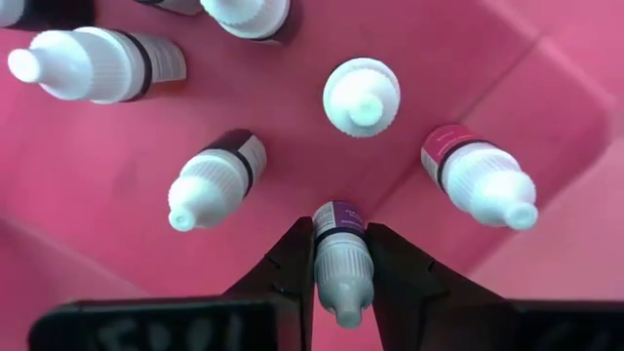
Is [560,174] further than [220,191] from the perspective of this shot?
Yes

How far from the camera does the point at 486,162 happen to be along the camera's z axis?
7.3 centimetres

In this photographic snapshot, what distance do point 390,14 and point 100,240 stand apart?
0.144 meters

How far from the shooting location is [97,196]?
0.127 meters

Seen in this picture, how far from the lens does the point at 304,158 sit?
0.113m

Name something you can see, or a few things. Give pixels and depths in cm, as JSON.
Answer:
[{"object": "pink tray", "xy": [546, 88], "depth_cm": 9.8}]

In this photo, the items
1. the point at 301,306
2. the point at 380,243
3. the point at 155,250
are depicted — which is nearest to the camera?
the point at 301,306

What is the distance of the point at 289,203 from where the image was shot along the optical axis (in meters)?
0.120

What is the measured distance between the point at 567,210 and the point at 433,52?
0.075 meters

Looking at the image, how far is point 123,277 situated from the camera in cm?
14.1

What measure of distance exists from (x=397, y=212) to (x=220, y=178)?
6.7 cm

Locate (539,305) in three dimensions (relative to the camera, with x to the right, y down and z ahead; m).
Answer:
(0.028, 0.016, 0.039)

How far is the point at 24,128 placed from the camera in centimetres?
11.8

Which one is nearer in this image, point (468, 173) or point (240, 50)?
point (468, 173)

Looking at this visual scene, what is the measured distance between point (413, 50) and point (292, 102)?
0.138ft

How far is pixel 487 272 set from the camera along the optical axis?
124 millimetres

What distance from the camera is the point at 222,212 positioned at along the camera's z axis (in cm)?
8.2

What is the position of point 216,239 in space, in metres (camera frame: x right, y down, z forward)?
(-0.040, 0.025, 0.129)
